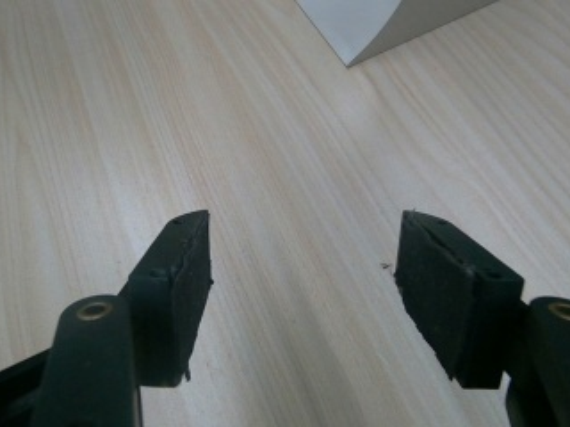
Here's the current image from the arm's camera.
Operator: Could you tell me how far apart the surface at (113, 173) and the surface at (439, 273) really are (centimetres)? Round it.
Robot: 17 centimetres
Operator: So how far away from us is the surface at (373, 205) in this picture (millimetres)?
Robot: 187 millimetres
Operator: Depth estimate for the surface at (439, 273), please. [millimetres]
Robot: 80 millimetres
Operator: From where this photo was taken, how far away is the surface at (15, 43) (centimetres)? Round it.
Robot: 23 centimetres
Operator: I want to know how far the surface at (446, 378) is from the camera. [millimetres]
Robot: 160 millimetres
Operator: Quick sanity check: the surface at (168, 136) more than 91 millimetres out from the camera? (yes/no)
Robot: yes
